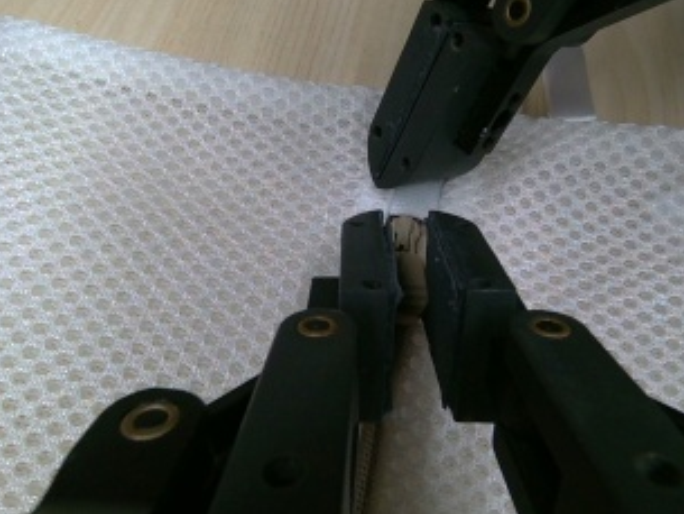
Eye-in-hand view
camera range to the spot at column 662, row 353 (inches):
4.3
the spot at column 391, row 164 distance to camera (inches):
4.3
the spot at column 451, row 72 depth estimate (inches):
3.5
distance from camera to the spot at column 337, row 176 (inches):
4.8
